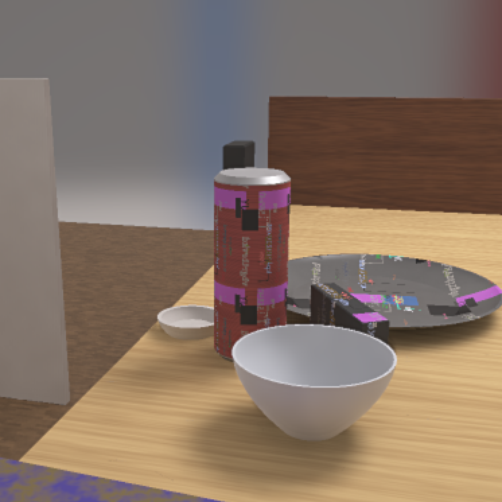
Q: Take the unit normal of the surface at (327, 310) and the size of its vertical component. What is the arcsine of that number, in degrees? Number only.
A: 0
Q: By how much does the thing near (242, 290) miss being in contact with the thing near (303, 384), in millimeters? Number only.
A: 44
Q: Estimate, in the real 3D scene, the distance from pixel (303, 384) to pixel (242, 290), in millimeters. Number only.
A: 81
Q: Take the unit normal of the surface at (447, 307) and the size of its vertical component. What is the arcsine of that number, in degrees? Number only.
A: 90
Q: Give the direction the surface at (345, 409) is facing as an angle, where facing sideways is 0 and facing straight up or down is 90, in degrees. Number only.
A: 27
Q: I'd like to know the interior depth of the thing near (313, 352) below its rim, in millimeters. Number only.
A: 44
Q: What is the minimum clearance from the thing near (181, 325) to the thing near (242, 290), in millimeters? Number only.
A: 10
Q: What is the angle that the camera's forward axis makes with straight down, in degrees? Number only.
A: 75
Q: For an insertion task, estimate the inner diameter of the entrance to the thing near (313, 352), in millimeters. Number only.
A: 90
